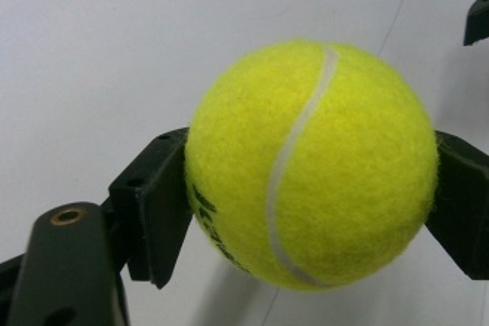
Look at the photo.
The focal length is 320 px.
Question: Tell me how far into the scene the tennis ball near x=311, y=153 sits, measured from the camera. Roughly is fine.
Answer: 2 inches.

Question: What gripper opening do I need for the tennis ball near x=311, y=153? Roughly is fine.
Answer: 2 inches.

